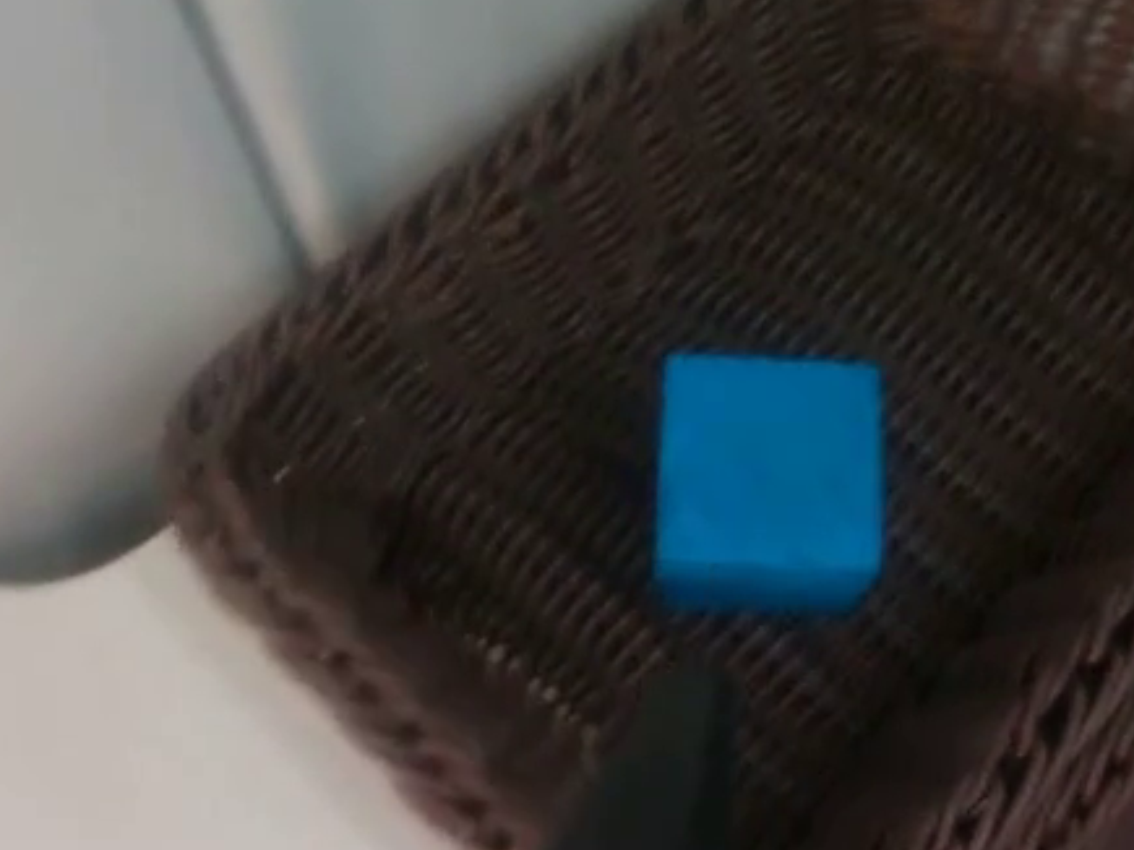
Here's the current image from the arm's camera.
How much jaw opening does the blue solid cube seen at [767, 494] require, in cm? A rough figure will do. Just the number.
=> 5
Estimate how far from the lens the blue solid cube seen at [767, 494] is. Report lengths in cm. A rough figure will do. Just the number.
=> 35
